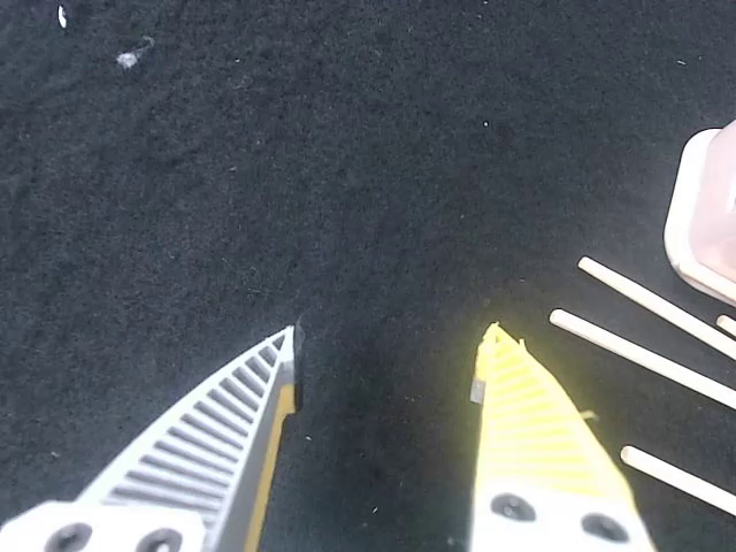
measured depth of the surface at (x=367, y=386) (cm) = 17
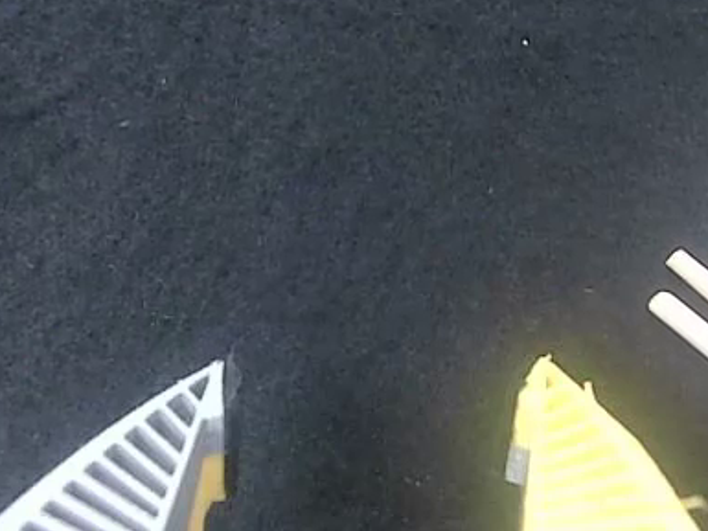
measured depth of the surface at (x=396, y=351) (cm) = 18
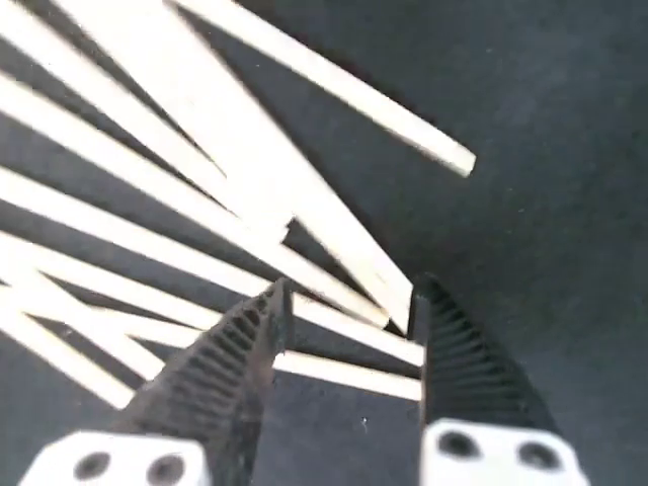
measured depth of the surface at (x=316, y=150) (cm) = 13
